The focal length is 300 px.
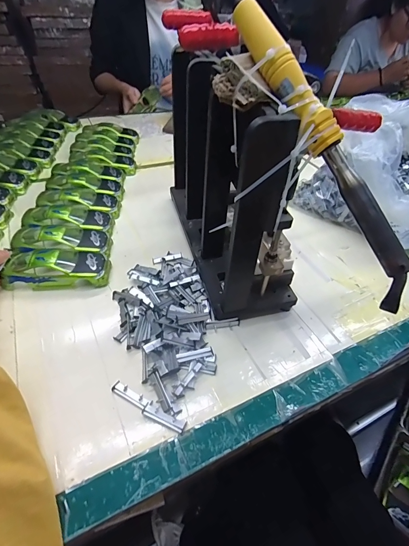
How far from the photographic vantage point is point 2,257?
0.393 meters

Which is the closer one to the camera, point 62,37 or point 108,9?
point 108,9

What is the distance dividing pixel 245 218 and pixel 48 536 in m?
0.282

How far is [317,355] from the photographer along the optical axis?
0.348 metres

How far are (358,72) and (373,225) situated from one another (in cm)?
172.2

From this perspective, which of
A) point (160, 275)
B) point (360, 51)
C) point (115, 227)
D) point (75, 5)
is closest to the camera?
point (160, 275)

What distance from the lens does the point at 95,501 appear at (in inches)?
9.63

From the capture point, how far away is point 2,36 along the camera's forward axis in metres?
1.835

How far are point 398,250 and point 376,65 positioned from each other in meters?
1.705

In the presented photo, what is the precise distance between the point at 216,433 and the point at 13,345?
0.779ft

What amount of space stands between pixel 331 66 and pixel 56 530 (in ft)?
6.209

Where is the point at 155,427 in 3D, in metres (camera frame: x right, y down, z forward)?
(-0.046, 0.145, 0.285)

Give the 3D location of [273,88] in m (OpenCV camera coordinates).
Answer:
(0.054, -0.145, 0.238)

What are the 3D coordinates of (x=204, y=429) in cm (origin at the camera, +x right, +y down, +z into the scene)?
(0.1, 14.9, 28.7)

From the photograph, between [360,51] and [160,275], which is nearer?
[160,275]

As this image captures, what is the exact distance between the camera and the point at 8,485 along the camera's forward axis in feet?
0.657

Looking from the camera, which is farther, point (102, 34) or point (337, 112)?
point (102, 34)

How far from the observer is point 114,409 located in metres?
0.296

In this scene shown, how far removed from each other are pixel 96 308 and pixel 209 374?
16.4 centimetres

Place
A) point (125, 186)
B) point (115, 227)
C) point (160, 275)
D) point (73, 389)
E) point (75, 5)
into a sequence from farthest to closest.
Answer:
point (75, 5) > point (125, 186) > point (115, 227) > point (160, 275) > point (73, 389)

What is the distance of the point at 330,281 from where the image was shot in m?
0.438

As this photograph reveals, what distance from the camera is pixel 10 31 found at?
1.839 metres

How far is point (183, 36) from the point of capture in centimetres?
28.5
